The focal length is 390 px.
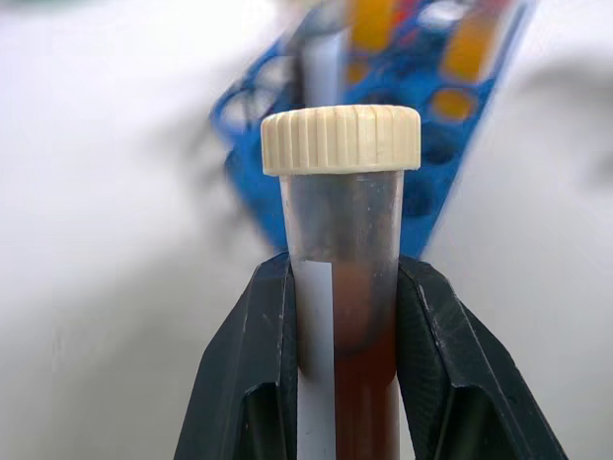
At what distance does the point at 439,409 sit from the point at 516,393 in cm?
1.2

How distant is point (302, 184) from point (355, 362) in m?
0.038

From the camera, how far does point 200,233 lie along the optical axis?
22.9cm

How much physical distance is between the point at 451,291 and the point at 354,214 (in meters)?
0.024

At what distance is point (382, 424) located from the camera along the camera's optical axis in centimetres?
8.5

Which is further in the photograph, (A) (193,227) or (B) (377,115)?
(A) (193,227)

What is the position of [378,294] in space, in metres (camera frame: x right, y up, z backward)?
(0.015, -0.013, -0.079)

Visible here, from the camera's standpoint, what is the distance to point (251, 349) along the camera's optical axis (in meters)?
0.064

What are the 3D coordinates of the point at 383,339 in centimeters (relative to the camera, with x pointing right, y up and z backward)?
(1.6, -2.3, -8.1)

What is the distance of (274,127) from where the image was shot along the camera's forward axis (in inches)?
3.03

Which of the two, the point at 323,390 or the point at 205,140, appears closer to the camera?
the point at 323,390

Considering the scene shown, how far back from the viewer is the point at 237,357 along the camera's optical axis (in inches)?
2.48

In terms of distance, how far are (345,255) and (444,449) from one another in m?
0.037

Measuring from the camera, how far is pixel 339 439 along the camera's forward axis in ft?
0.278

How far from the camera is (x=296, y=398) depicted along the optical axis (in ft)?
0.236

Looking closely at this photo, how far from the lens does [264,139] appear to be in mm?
81

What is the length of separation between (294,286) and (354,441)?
0.120 feet

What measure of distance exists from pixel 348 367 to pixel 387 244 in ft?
0.088

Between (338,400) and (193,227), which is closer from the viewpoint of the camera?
(338,400)

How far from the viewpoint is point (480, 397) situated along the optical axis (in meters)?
0.059

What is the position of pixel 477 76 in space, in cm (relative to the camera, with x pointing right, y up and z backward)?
(10.3, 9.3, -23.3)
